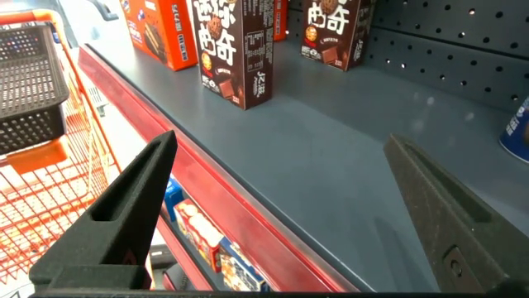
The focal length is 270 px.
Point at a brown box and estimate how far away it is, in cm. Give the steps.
Position in the image: (336, 21)
Edge pixels: (303, 32), (367, 35)
Apparent span = √((367 − 303)² + (35 − 32)²) = 64 px
Actual span ≈ 9.5 cm
Depth = focal length × actual span ÷ apparent span = 270 × 9.5 ÷ 64 = 40.1 cm
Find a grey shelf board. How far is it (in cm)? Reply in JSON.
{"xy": [296, 146], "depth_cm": 27.3}
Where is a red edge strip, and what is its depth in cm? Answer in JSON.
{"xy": [296, 271], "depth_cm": 20.4}
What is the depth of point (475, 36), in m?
0.310
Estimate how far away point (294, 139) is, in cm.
28.1
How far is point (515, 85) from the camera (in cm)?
30.6
